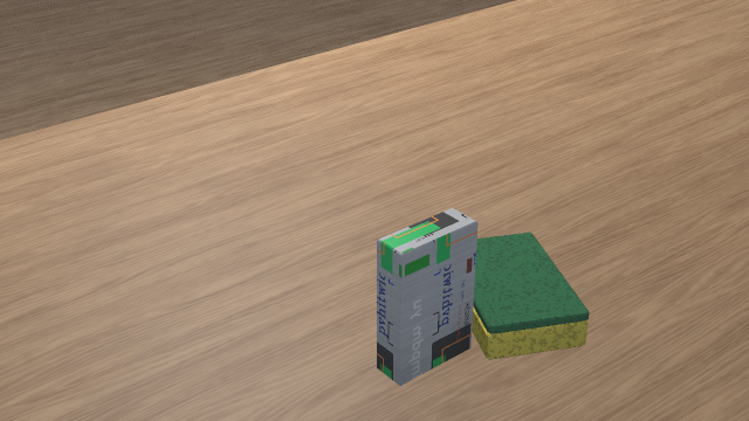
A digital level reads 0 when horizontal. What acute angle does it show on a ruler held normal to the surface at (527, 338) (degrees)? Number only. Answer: 1
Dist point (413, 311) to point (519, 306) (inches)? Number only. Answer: 3
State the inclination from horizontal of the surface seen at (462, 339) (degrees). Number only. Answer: 90
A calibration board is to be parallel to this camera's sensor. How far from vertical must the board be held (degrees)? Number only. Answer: 30
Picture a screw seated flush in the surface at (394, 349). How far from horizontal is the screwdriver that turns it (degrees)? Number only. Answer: 0
